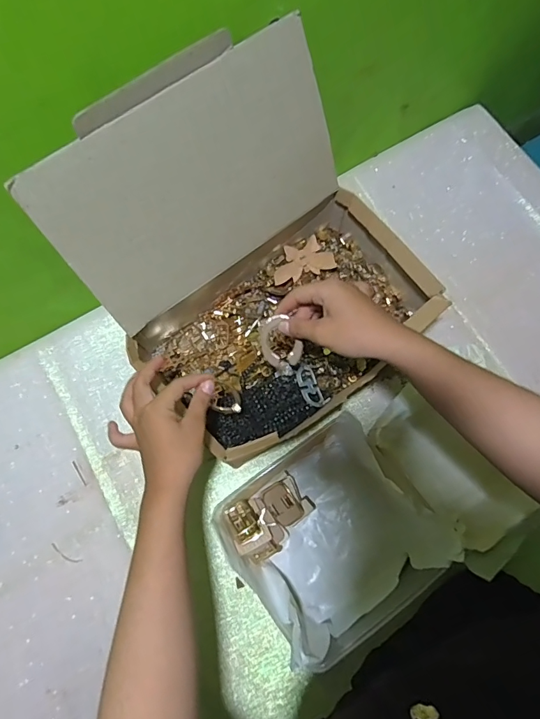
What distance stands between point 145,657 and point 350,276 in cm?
45.5

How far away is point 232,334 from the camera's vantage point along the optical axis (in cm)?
59.3

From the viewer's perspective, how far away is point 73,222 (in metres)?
0.402

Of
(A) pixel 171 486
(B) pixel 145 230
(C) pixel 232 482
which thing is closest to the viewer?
(A) pixel 171 486

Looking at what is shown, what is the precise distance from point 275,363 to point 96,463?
0.941 feet

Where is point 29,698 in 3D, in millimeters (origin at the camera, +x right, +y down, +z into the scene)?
(-269, 381, 491)

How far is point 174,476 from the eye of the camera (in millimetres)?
389

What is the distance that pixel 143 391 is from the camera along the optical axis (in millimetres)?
434

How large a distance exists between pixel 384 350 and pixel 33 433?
0.475 meters

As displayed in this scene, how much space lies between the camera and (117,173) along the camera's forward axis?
0.401 meters

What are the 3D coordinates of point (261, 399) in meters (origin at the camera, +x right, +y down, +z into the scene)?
(-0.010, 0.047, 0.515)

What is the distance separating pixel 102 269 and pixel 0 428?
30.2cm

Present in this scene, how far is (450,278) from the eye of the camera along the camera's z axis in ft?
2.021

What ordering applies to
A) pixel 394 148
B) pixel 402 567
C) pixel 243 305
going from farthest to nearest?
pixel 394 148
pixel 243 305
pixel 402 567

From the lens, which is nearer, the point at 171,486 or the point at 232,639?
the point at 171,486

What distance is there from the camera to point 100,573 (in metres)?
0.530

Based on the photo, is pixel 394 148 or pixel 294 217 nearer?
pixel 294 217

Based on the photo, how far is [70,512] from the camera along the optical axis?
55.1 centimetres

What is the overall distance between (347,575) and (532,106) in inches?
34.51

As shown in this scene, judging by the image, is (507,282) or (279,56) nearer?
(279,56)

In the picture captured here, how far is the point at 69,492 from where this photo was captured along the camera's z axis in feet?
1.833

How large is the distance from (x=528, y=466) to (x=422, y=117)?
0.522 meters

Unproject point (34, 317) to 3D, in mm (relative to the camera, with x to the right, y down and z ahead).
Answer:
(-327, -58, 607)
